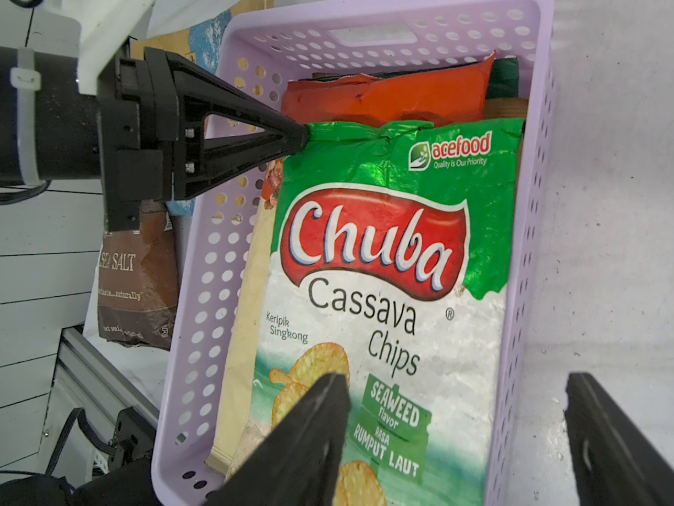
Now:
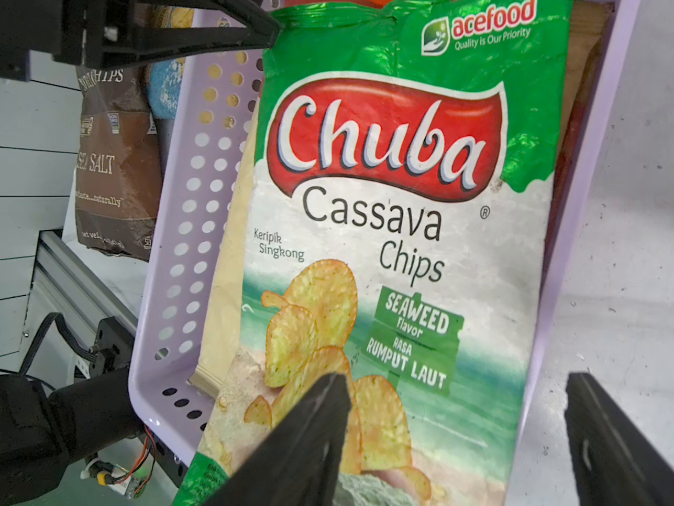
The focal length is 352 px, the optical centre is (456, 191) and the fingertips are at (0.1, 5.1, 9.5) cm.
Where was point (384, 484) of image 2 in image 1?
out of view
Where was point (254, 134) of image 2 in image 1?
[267, 230]
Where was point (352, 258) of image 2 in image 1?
[348, 343]
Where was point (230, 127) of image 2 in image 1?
[238, 222]
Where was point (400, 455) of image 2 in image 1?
out of view
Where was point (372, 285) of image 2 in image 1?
[361, 371]
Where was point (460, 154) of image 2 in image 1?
[431, 258]
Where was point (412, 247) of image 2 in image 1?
[395, 338]
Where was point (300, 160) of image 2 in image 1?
[308, 255]
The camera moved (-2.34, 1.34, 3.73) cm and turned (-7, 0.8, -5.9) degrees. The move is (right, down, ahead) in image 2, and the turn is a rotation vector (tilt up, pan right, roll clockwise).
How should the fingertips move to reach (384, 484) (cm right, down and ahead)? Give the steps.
Match in image 1: out of view, so can't triangulate
Estimated depth: about 16.0 cm
Right of the camera: about -3.3 cm
Down from the camera: about 12.4 cm
From the fingertips = (right, down, depth) - fingertips = (-3.3, 12.4, 16.0) - (0.1, 5.1, 9.5) = (-3.4, 7.3, 6.5) cm
Between the fingers? no
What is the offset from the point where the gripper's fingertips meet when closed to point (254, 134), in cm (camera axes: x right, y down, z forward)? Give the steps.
Match in image 1: (267, 230)
Lens distortion: small, but non-square pixels can throw off triangulation
Estimated depth: about 23.5 cm
Right of the camera: about -13.5 cm
Down from the camera: about -3.5 cm
From the fingertips = (right, down, depth) - fingertips = (-13.5, -3.5, 23.5) - (0.1, 5.1, 9.5) = (-13.6, -8.6, 14.0) cm
Between the fingers? no
